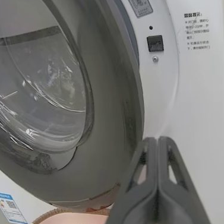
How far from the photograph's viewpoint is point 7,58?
0.58 meters

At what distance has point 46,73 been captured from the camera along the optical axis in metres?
0.56

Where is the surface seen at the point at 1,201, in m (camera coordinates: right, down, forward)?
(-0.288, 0.234, 0.788)

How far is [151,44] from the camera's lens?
1.357 feet

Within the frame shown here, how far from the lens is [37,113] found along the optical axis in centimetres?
59.4

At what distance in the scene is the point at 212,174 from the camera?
1.475ft

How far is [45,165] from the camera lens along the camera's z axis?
21.48 inches

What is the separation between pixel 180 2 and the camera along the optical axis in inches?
13.85

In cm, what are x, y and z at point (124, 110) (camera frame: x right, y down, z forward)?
(1.5, -0.2, 34.6)

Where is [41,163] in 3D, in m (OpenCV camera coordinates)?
(-0.128, 0.096, 0.554)

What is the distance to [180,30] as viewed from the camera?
367mm

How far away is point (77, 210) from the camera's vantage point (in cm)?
61.1
